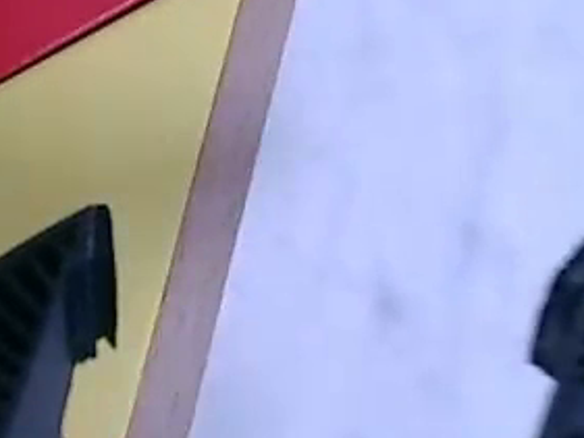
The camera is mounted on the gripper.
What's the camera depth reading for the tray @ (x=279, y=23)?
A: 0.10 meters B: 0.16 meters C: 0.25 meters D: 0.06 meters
B
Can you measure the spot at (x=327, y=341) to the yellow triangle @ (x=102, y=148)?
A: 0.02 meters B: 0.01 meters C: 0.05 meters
C
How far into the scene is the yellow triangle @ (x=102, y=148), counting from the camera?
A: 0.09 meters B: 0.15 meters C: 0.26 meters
B
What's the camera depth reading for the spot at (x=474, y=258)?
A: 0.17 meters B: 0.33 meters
A
